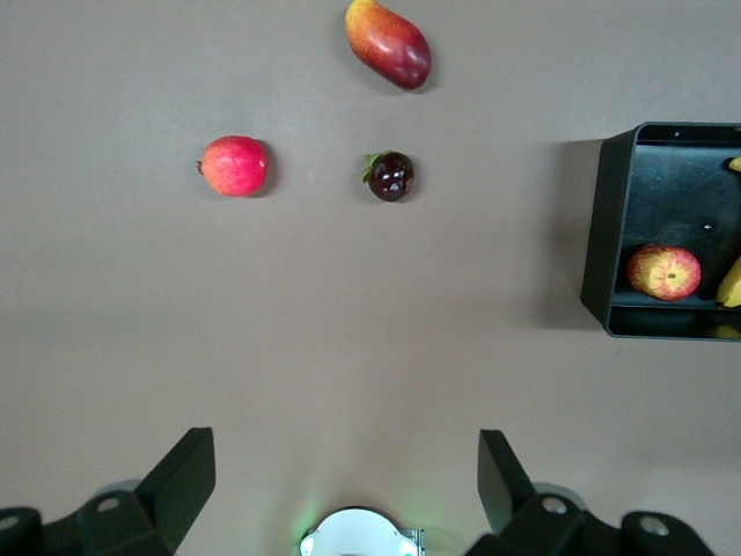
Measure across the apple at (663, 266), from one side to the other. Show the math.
Real size ≈ 6.5 cm
Opposite edges: (662, 299), (665, 246)
Size in pixels = √((665 − 662)² + (299 − 246)²) = 53 px
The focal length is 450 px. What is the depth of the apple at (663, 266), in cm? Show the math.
Depth = focal length × real size / size in pixels = 450 × 6.5 / 53 = 55.2 cm
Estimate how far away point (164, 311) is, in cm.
65.7
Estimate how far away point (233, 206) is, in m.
0.614
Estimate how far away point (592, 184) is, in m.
0.583
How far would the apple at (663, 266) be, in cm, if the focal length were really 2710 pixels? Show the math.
Depth = focal length × real size / size in pixels = 2710 × 6.5 / 53 = 332.4 cm
